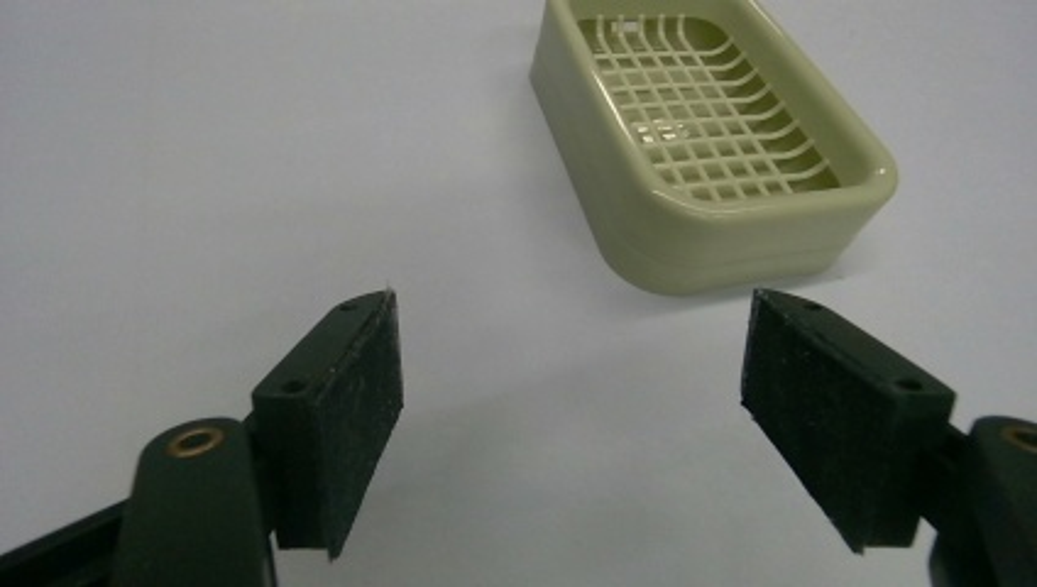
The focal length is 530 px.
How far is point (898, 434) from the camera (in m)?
0.066
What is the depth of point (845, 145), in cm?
16.6
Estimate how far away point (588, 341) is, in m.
0.150
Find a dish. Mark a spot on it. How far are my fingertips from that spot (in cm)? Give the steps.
Where the fingertips would meet: at (564, 329), depth ≈ 11.4 cm
Dish: at (710, 135), depth ≈ 18.2 cm
Forward = object depth - fingertip depth = 18.2 - 11.4 = 6.8 cm
Right of the fingertips ≈ 5.6 cm
Down from the fingertips ≈ -6.2 cm
Total distance = √(forward² + right² + down²) = √(6.8² + 5.6² + (-6.2)²) = 10.8 cm
